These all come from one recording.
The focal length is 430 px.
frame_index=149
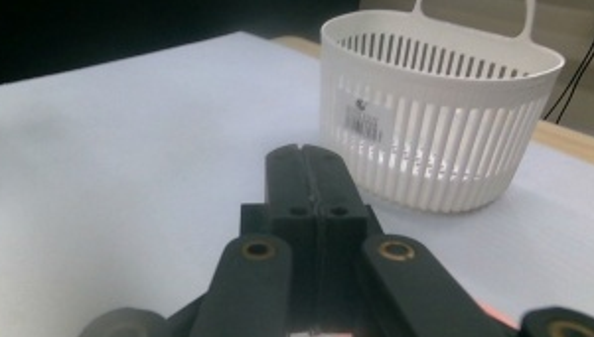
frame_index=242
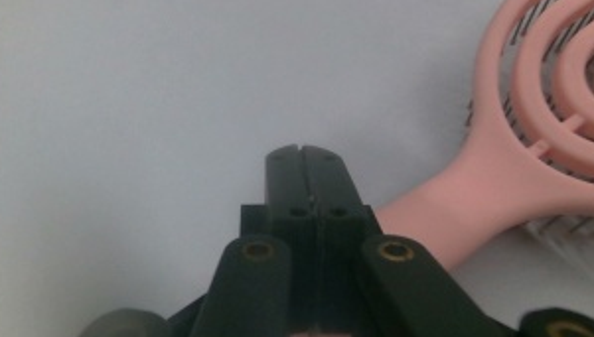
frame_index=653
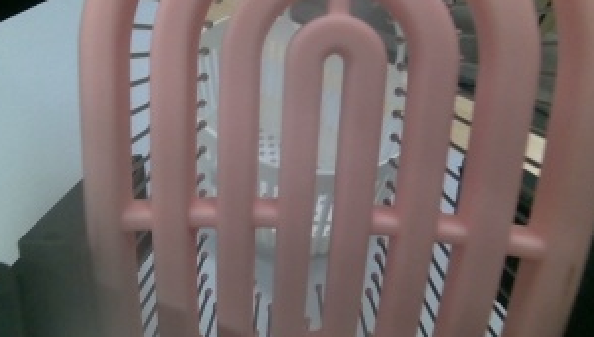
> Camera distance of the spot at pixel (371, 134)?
~6.6 cm
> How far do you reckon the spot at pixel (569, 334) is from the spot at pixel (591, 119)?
~4.0 cm
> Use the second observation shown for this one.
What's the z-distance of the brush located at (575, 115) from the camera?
~10.7 cm
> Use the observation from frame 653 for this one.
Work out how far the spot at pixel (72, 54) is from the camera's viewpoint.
~41.8 cm
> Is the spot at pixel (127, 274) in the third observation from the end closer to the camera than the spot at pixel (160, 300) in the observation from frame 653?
no
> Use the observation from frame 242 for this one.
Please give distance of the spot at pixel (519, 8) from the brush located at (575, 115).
~2.9 cm
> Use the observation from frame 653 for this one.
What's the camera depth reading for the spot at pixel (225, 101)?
~6.3 cm
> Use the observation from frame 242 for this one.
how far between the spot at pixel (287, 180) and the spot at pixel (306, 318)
~2.9 cm
